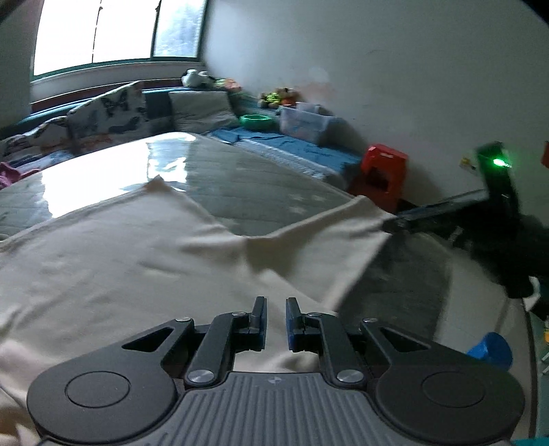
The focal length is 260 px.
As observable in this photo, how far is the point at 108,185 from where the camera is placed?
325 mm

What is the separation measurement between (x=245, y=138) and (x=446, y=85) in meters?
1.547

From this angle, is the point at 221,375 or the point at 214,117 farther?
the point at 214,117

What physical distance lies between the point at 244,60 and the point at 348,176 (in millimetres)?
1707

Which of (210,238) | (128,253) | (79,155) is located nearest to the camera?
(128,253)

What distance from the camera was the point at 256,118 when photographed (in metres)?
1.940

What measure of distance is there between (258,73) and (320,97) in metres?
0.720

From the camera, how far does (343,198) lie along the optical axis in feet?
1.302

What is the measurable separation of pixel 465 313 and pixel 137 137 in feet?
8.085

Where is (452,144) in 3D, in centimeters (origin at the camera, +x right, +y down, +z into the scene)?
(128.8, -71.0, 142.8)

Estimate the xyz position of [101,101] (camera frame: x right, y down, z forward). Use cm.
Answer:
(-115.0, -93.1, 120.7)

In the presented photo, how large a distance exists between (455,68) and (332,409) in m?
2.093

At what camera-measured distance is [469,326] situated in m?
1.129

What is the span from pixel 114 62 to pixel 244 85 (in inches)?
55.19

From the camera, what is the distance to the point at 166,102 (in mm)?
1688

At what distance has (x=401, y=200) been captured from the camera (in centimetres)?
186.3

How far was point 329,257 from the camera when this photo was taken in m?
0.260

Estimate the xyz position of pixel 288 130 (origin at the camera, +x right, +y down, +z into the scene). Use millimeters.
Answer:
(108, -897, 1918)

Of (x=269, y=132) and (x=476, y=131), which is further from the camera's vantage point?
(x=269, y=132)

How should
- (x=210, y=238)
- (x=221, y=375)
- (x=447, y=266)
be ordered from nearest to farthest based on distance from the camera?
1. (x=221, y=375)
2. (x=210, y=238)
3. (x=447, y=266)

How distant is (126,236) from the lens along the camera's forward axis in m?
0.232

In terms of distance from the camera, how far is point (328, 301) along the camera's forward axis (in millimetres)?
209

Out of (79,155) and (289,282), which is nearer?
(289,282)
